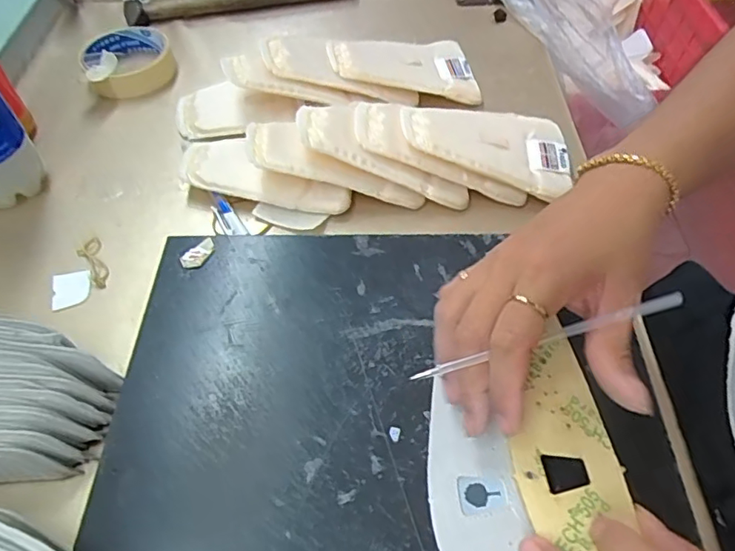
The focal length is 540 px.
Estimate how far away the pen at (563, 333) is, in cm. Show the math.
Opposite edges: (411, 380), (683, 296)
Actual size across the line of sight ≈ 13.4 cm
Size in pixels = √((683 - 411)² + (380 - 296)²) = 285 px
Distance = focal length × actual size / size in pixels = 540 × 13.4 / 285 = 25.4 cm
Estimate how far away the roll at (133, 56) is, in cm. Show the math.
Opposite edges: (79, 62), (177, 63)
Actual size across the line of sight ≈ 9.6 cm
Size in pixels = √((177 - 79)² + (63 - 62)²) = 98 px
Distance = focal length × actual size / size in pixels = 540 × 9.6 / 98 = 52.9 cm
